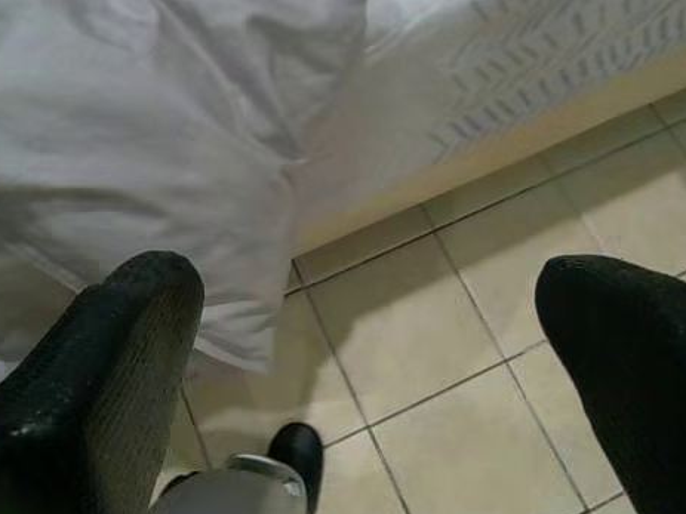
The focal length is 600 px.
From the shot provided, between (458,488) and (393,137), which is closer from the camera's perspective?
(393,137)

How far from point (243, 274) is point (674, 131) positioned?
0.759m

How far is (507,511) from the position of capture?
70.5 centimetres

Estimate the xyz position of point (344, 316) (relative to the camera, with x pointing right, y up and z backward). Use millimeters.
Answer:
(1, -75, -762)

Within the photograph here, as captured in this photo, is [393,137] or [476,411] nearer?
[393,137]

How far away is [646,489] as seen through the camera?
0.254 ft

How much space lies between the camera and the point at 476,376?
748 mm

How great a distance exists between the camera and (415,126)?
0.476 metres

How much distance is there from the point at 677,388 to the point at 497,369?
0.709m

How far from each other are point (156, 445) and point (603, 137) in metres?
0.889

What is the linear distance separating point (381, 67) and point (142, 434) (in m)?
0.347

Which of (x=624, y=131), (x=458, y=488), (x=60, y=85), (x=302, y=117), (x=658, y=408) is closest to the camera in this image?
(x=658, y=408)

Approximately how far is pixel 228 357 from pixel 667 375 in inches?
13.36

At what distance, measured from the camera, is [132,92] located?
0.936ft

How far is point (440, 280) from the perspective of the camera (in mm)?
780

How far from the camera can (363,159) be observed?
47.5 centimetres

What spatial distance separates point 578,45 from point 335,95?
243 millimetres

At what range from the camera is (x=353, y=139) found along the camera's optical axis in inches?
17.21

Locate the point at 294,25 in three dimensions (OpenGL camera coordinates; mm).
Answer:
(-26, 124, -317)

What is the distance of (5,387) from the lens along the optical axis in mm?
63

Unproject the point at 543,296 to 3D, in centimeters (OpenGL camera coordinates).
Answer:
(3.7, -0.7, -11.2)

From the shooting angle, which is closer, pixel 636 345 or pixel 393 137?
pixel 636 345

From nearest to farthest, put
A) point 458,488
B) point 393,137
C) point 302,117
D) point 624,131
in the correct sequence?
point 302,117, point 393,137, point 458,488, point 624,131
